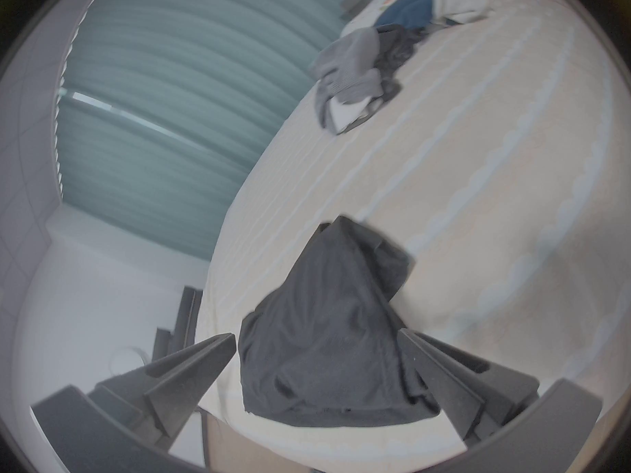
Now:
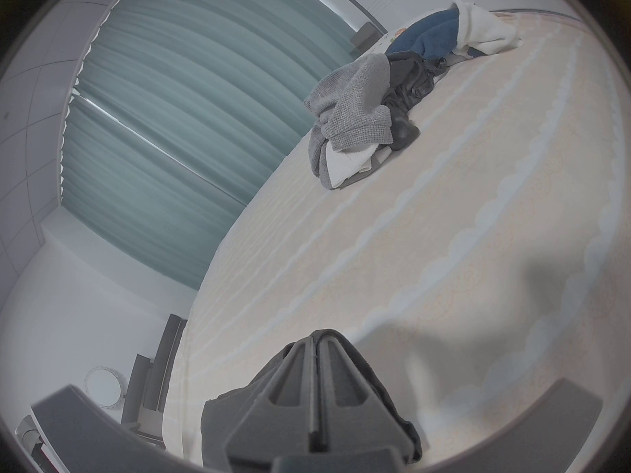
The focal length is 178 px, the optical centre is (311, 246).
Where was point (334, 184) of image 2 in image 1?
[339, 129]
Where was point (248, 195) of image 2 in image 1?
[250, 161]
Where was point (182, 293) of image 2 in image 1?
[194, 265]
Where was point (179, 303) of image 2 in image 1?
[192, 274]
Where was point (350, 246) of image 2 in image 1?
[356, 165]
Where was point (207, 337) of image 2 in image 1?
[234, 280]
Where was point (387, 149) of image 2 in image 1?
[379, 100]
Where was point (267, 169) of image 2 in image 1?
[267, 134]
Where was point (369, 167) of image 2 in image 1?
[365, 114]
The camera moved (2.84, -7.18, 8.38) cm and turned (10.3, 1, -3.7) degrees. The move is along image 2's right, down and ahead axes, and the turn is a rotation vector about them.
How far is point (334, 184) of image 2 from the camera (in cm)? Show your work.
Match in image 1: (339, 129)
Lens distortion: too large to triangulate
Estimated depth ~ 25.7 cm
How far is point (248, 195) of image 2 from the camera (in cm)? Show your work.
Match in image 1: (250, 161)
Lens distortion: too large to triangulate
Estimated depth ~ 153.3 cm
